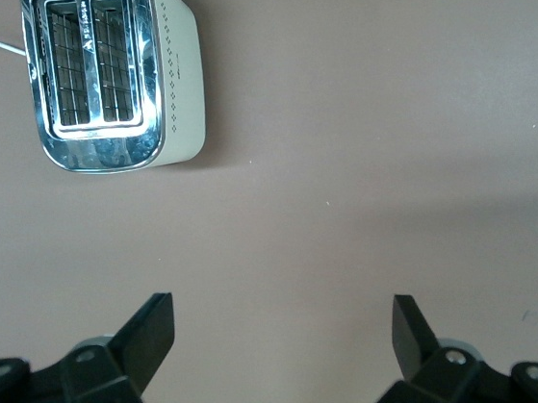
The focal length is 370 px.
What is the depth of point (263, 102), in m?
0.59
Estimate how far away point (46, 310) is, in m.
0.64
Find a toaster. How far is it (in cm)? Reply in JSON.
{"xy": [114, 47], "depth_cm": 44.5}
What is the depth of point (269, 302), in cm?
62.1
